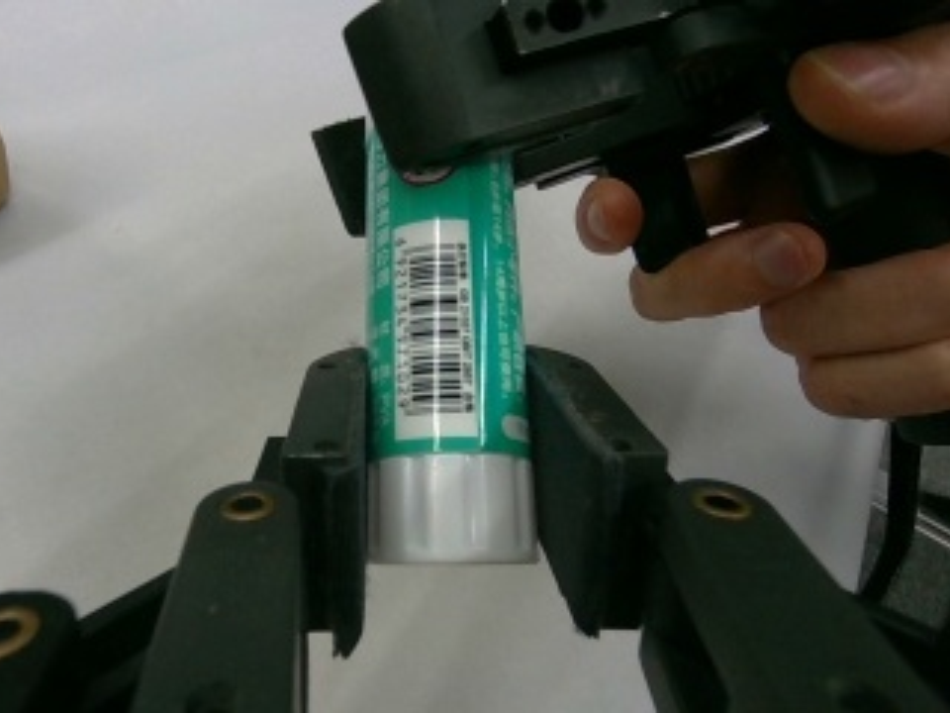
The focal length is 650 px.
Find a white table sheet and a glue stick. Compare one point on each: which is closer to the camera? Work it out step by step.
White table sheet: at (31, 381), depth: about 18.6 cm
Glue stick: at (449, 467), depth: about 7.5 cm
Comparison: 7.5 < 18.6
Answer: glue stick
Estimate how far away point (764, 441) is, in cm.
22.4
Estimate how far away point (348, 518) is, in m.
0.068
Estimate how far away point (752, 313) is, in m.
0.275
